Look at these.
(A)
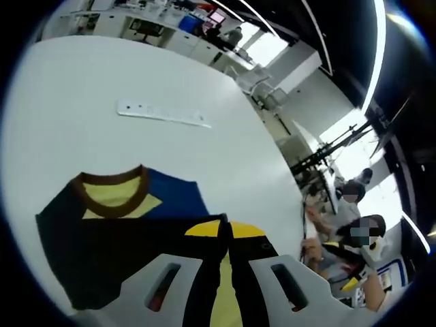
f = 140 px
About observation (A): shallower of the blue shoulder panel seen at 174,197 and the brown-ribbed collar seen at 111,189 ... The brown-ribbed collar
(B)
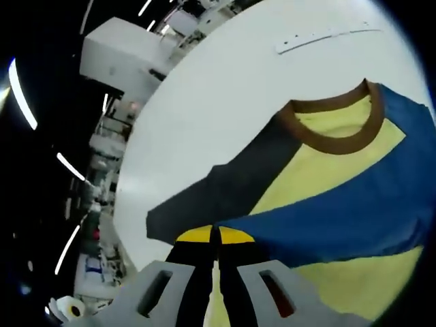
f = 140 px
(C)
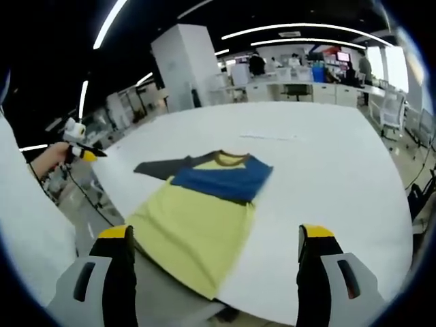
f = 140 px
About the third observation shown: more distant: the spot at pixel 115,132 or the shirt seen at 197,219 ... The spot at pixel 115,132
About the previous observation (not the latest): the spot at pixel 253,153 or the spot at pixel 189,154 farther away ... The spot at pixel 189,154
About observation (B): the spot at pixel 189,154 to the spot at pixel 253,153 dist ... 0.166 meters
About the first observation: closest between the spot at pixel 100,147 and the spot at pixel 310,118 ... The spot at pixel 100,147
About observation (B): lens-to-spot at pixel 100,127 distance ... 4.106 meters
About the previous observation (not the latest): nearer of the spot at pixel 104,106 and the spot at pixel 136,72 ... The spot at pixel 136,72
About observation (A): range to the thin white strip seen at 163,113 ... 0.353 meters
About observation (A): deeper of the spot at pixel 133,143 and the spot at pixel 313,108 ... The spot at pixel 313,108
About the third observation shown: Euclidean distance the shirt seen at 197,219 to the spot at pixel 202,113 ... 1.032 meters
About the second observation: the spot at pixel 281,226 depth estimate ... 0.097 meters
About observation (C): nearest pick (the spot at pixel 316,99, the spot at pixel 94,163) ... The spot at pixel 94,163
